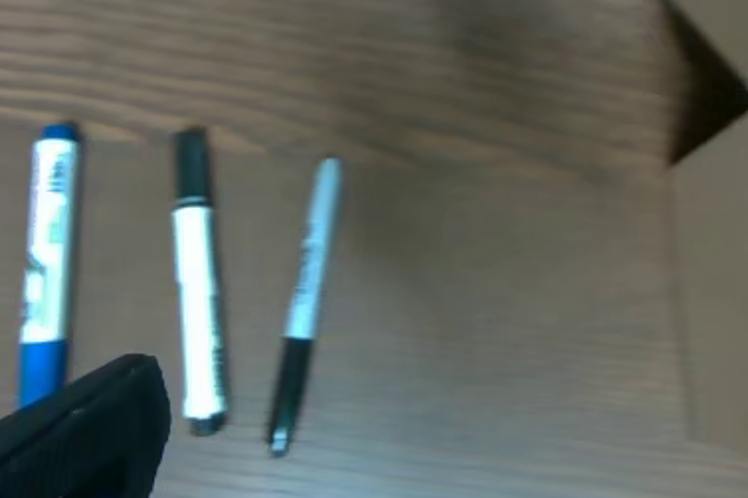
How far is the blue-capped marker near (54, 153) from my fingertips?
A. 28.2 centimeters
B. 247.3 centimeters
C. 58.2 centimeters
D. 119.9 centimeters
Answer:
A
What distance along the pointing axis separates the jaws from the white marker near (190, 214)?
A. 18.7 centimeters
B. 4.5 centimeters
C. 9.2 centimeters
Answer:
A
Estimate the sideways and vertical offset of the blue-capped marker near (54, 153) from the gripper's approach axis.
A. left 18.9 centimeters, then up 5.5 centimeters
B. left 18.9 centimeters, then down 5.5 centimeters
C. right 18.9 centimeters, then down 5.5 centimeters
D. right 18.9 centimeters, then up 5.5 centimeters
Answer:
B
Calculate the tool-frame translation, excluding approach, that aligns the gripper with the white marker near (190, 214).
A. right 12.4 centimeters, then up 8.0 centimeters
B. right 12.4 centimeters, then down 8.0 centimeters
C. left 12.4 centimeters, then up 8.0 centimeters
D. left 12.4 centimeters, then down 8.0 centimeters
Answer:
D
